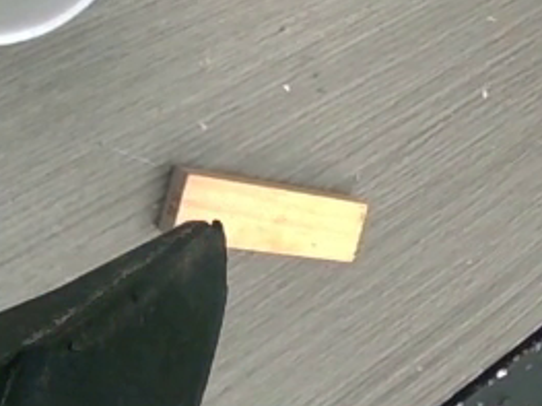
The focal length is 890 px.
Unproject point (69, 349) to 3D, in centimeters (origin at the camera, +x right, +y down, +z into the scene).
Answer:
(-2.0, 1.5, 10.5)

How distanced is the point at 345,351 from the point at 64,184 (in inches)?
5.40

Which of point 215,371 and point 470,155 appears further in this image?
point 470,155

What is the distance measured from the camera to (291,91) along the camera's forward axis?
13.65 inches

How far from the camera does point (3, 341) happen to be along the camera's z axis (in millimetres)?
102

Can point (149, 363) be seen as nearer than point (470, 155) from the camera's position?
Yes

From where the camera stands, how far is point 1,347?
100 millimetres

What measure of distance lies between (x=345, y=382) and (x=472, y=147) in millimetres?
116

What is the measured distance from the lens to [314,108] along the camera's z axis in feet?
1.159

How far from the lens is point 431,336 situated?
16.04 inches

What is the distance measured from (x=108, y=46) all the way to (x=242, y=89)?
1.96 inches

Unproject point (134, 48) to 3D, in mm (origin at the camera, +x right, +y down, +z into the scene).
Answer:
(-44, -53, 319)

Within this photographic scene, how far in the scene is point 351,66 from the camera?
35.5 centimetres

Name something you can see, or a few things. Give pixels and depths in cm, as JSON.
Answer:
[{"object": "wooden block", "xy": [268, 217], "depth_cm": 34.1}]

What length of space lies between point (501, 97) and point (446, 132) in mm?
33

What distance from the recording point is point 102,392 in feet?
0.371

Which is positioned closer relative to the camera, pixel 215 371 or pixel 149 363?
pixel 149 363

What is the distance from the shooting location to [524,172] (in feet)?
1.333
